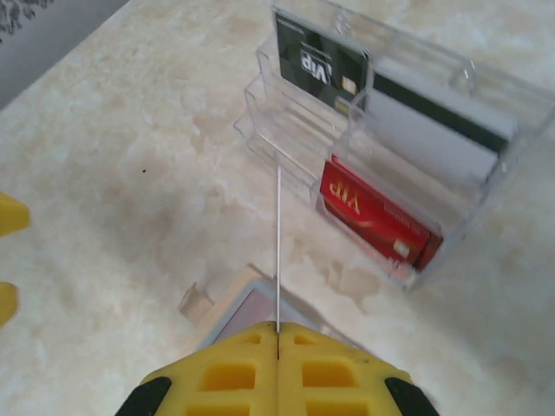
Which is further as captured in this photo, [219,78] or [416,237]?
[219,78]

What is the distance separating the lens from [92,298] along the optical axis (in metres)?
0.302

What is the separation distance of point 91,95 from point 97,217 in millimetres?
185

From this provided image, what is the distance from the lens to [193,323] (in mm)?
266

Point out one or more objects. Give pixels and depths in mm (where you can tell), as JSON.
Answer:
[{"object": "white-and-black card", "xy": [434, 130], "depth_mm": 199}, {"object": "thin credit card", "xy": [278, 225]}, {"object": "black VIP card", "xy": [316, 61], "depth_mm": 243}]

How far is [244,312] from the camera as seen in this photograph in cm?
25.4

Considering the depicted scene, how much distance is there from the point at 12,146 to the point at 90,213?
0.614ft

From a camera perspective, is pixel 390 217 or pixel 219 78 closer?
pixel 390 217

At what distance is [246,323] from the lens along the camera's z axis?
250 millimetres

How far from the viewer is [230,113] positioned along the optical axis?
1.156 ft

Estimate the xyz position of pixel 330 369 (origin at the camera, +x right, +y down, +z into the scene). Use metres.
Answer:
(0.011, 0.033, 0.071)

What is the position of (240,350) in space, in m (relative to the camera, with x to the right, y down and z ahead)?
(-0.008, 0.030, 0.074)

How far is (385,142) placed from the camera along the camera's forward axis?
9.28 inches

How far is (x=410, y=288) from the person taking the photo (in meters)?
0.237

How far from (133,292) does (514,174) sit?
31.9 centimetres

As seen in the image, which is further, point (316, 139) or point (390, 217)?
point (316, 139)

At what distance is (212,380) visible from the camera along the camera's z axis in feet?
0.230

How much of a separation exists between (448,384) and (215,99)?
1.072 feet
